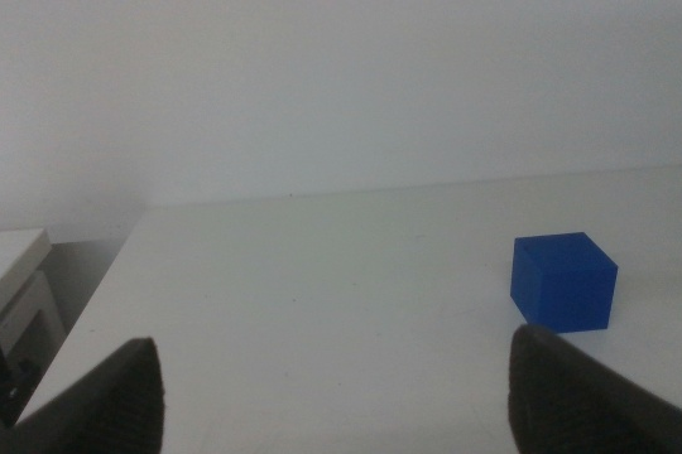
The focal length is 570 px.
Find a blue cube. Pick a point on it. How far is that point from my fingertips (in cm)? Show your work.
Where the fingertips would meet: at (340, 375), depth ≈ 11.9 cm
Blue cube: at (565, 270), depth ≈ 37.1 cm
Forward = object depth − fingertip depth = 37.1 − 11.9 = 25.2 cm
Right of the fingertips ≈ 15.3 cm
Down from the fingertips ≈ -0.3 cm
Total distance = √(forward² + right² + down²) = √(25.2² + 15.3² + (-0.3)²) = 29.5 cm
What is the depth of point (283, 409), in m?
0.36
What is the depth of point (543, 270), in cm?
37.4
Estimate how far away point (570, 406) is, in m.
0.09
